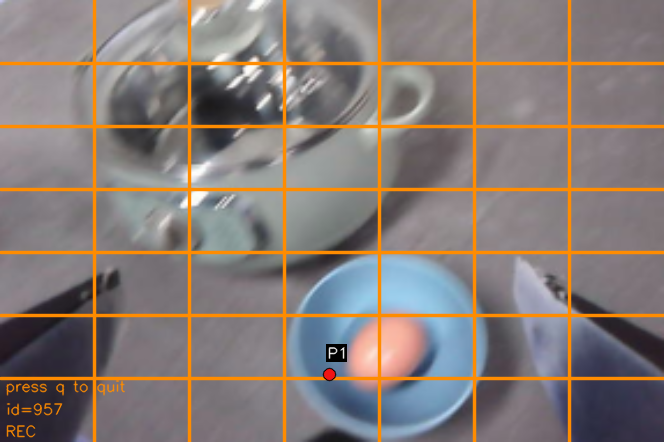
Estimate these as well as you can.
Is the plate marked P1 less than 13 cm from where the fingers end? no
